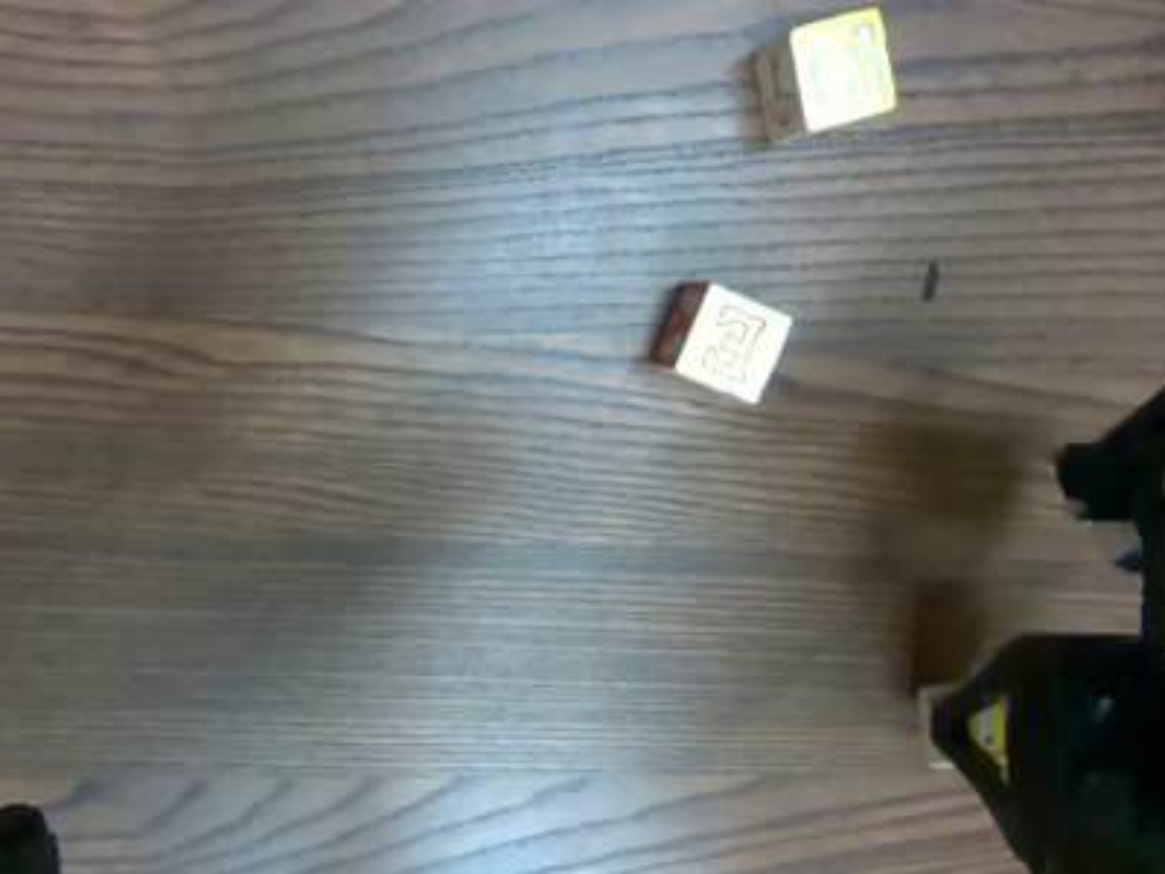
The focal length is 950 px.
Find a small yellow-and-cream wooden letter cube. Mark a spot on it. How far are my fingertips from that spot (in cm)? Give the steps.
Where the fingertips would meet: at (527, 861), depth ≈ 9.5 cm
Small yellow-and-cream wooden letter cube: at (828, 77), depth ≈ 28.4 cm
Forward = object depth − fingertip depth = 28.4 − 9.5 = 18.9 cm
Right of the fingertips ≈ 8.9 cm
Down from the fingertips ≈ -17.0 cm
Distance = √(forward² + right² + down²) = √(18.9² + 8.9² + (-17.0)²) = 26.9 cm
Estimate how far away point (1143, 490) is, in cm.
25.5
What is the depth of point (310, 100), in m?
0.294
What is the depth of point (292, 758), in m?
0.345
